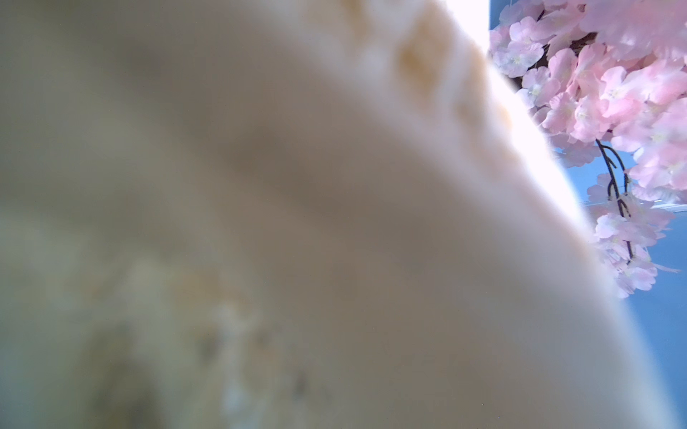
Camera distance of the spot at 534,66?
25.1 centimeters from the camera.

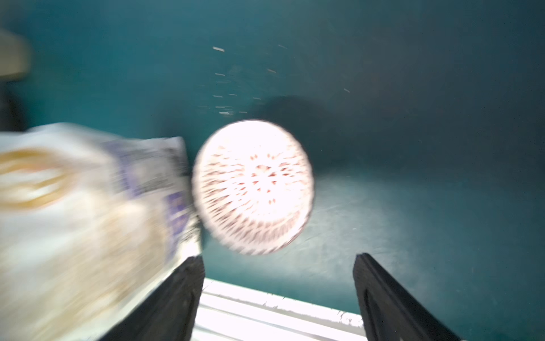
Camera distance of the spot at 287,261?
22.7 centimeters from the camera.

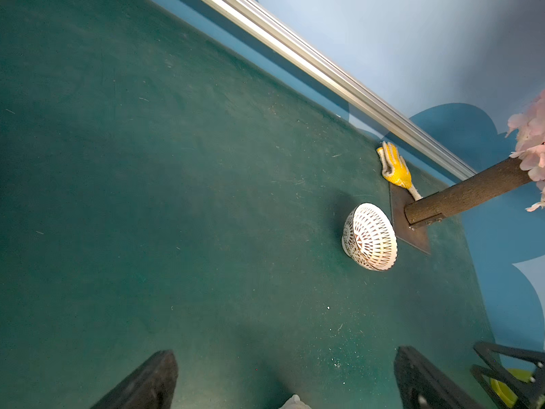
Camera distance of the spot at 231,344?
26.2 centimeters from the camera.

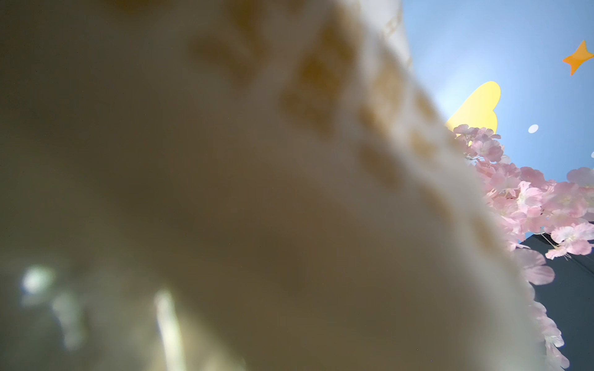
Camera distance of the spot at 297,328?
6.5 centimeters from the camera.

